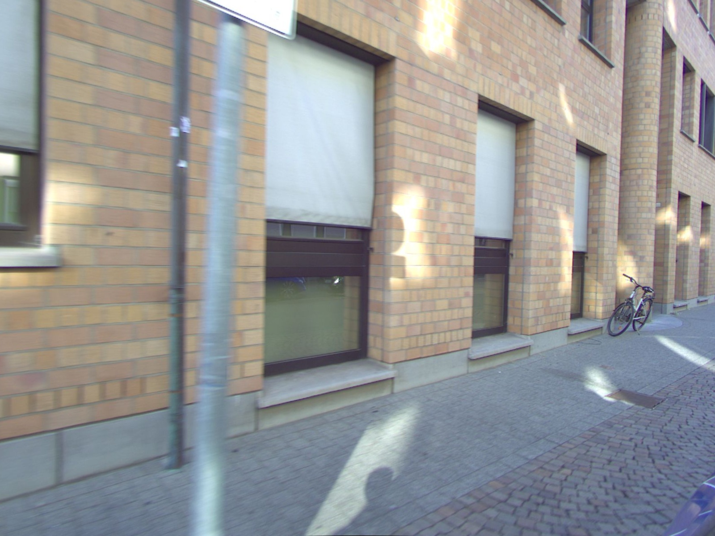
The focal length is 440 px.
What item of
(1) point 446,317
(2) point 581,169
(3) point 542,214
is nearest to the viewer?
(1) point 446,317

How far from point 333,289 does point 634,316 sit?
7064 mm

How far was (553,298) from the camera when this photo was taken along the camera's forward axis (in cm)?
717

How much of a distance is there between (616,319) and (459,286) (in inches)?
216

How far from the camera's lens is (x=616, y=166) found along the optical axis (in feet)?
29.0

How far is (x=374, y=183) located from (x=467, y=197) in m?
1.32

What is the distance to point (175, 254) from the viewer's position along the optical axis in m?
3.06

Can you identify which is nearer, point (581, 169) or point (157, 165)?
point (157, 165)

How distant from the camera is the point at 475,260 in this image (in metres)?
5.65

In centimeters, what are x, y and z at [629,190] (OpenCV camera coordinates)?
(650, -179, 1054)

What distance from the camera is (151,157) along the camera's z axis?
3.11 m

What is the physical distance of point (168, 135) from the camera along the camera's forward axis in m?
3.15

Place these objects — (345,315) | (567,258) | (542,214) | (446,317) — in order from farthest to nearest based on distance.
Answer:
(567,258), (542,214), (446,317), (345,315)

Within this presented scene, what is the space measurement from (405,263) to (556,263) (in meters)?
3.61

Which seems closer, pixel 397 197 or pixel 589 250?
pixel 397 197

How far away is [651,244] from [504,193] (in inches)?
242

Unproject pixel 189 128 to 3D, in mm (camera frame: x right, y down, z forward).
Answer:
(-1169, -937, 3091)

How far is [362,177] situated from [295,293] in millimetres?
1385

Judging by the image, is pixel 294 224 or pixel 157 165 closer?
pixel 157 165

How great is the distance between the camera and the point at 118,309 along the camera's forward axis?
3008 millimetres

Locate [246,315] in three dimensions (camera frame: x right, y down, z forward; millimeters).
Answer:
(-895, 366, 3602)

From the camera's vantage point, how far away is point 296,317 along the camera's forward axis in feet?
15.3

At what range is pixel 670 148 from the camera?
40.0 feet
